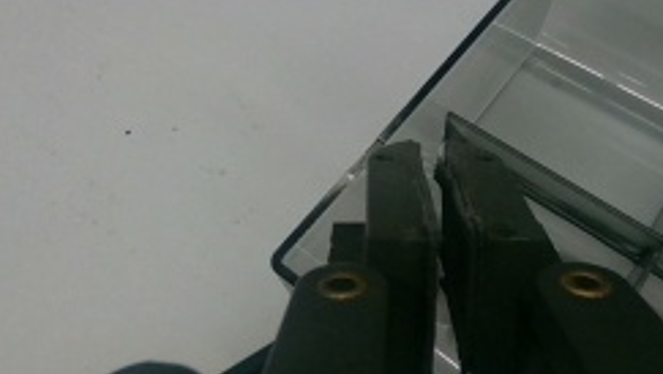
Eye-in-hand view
Distance of the point at (x=118, y=236) from the lens? (Unit: cm) Return JSON.
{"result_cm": 17.5}
Please give distance of the point at (x=181, y=318) from the point at (x=596, y=47). (Unit: cm) Return JSON.
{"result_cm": 14.8}
How far would I have to move to get from the point at (x=241, y=247) to the point at (x=503, y=34) in a straight line? (Unit: cm) Return JSON.
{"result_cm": 9.4}
Estimate the distance between the camera and the point at (x=596, y=47). (Unit: cm) Return JSON.
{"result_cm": 18.1}
I'd like the distance from the camera to the point at (x=503, y=34). (Unit: cm) Return JSON.
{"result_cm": 15.8}
When you look at this picture and think about how far things are from the camera, which would you say is nearer, the point at (x=181, y=318) or the point at (x=440, y=50)? Return JSON.
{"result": "point at (x=181, y=318)"}
Give the 3D distance separating the point at (x=118, y=236) and the point at (x=653, y=64). (Unit: cm) Return JSON.
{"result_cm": 16.9}
